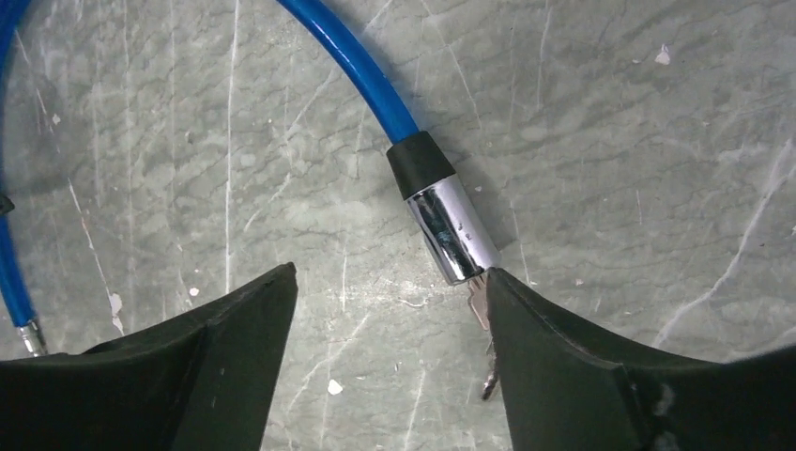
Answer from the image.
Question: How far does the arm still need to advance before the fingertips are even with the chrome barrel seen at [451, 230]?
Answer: approximately 18 millimetres

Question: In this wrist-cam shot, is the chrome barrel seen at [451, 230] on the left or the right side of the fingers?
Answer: right

